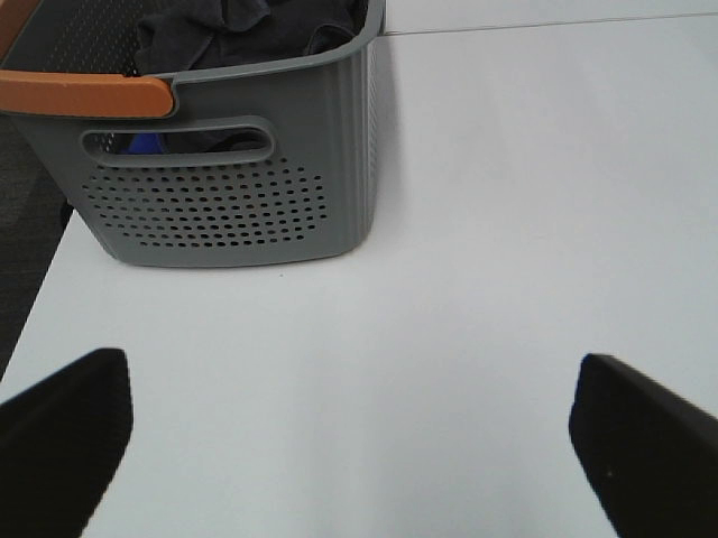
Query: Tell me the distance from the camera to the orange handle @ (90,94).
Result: 12.4 inches
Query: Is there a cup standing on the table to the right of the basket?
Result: No, the area to the right of the basket is empty.
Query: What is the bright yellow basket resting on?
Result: The basket is grey, not bright yellow, and it rests on a white surface.
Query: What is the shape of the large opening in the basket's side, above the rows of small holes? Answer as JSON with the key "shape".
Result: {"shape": "long slot with rounded ends"}
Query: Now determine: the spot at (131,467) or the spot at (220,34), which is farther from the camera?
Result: the spot at (220,34)
